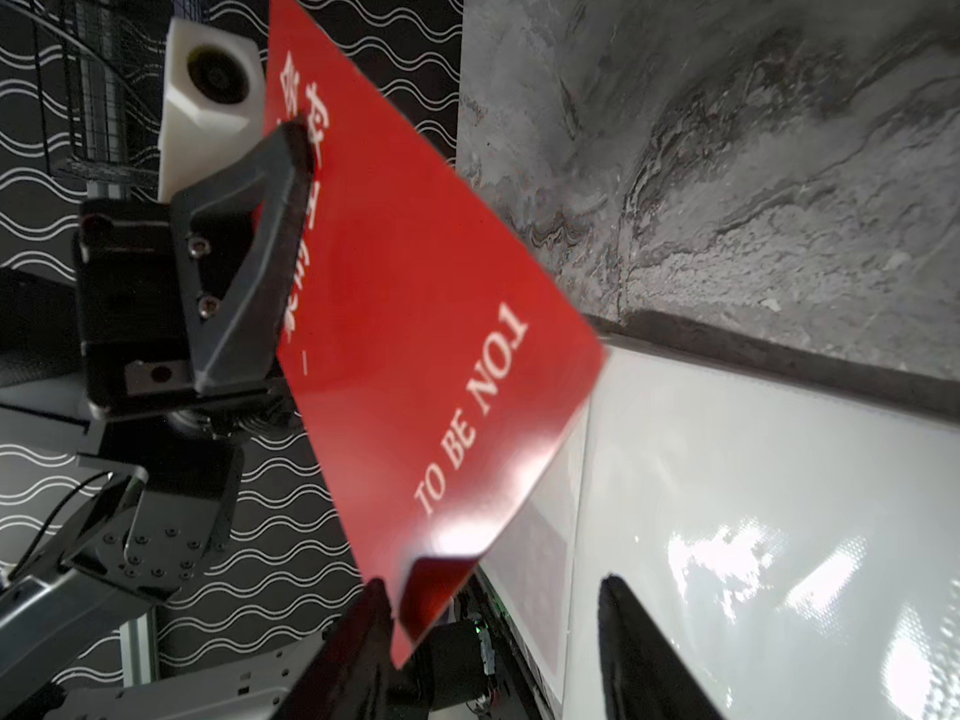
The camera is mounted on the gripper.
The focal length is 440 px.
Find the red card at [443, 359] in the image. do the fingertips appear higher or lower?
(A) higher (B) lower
(B) lower
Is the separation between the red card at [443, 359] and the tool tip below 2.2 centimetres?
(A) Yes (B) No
(B) No
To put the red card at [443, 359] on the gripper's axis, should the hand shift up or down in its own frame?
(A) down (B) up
(B) up
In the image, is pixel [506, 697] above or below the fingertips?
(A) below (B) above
(A) below
